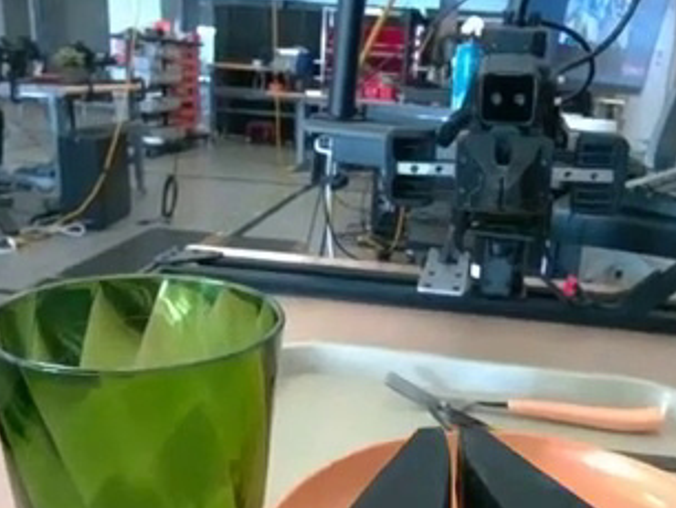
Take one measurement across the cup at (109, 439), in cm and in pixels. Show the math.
Actual size ≈ 8.2 cm
Edge pixels: (1, 439), (268, 439)
Size in the image = 268 - 1 = 267 px
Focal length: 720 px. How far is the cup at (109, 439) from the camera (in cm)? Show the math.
Distance = focal length · actual size / size in the image = 720 · 8.2 / 267 = 22.1 cm
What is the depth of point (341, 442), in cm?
54.5
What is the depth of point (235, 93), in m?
5.789
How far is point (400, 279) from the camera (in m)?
0.926
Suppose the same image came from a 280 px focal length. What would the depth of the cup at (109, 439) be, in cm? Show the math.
Distance = focal length · actual size / size in the image = 280 · 8.2 / 267 = 8.6 cm
